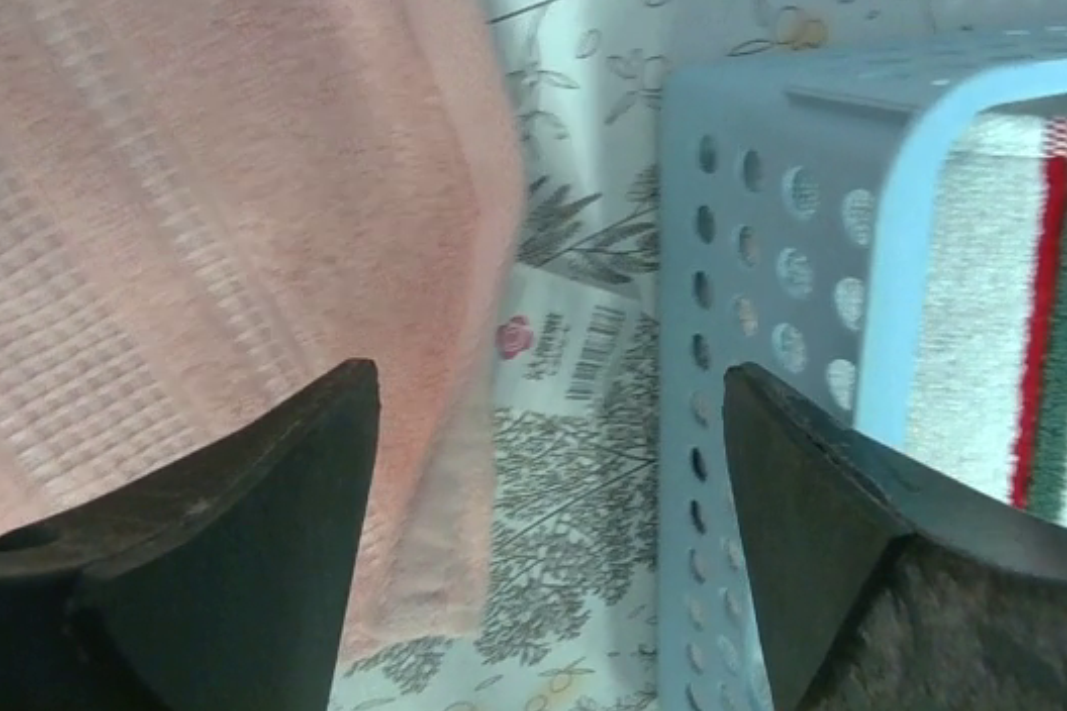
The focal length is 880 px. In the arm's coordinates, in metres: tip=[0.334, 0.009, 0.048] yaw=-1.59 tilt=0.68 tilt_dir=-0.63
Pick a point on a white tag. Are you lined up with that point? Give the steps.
White tag: at (566, 326)
Going straight down, the gripper lands at: (461, 293)
Gap right in the image ≈ 0.025 m
Gap up in the image ≈ -0.012 m
Image right, in the arm's axes = (cos(yaw), sin(yaw)) = (cos(-1.59), sin(-1.59)) = (-0.019, -1.000)
Image up, in the arm's axes = (-sin(yaw), cos(yaw)) = (1.000, -0.019)
Move = gap right * image right + gap up * image up = 0.025 * (-0.019, -1.000) + (-0.012) * (1.000, -0.019) = (-0.012, -0.025) m
New position = tip + move = (0.334, 0.009) + (-0.012, -0.025) = (0.322, -0.016) m
Distance to move = sqrt((-0.012)^2 + (-0.025)^2) = 0.028 m
Lined up (within 0.02 m)? 0.028 >= 0.02, so no
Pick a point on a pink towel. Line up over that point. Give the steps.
Pink towel: at (108, 166)
Going straight down, the gripper lands at: (461, 293)
Gap right in the image ≈ -0.065 m
Gap up in the image ≈ 0.035 m
Image right, in the arm's axes = (cos(yaw), sin(yaw)) = (cos(-1.59), sin(-1.59)) = (-0.019, -1.000)
Image up, in the arm's axes = (-sin(yaw), cos(yaw)) = (1.000, -0.019)
Move = gap right * image right + gap up * image up = -0.065 * (-0.019, -1.000) + 0.035 * (1.000, -0.019) = (0.036, 0.064) m
New position = tip + move = (0.334, 0.009) + (0.036, 0.064) = (0.370, 0.073) m
Distance to move = sqrt(0.036^2 + 0.064^2) = 0.073 m
Already lined up (within 0.02 m)? 0.073 >= 0.02, so no
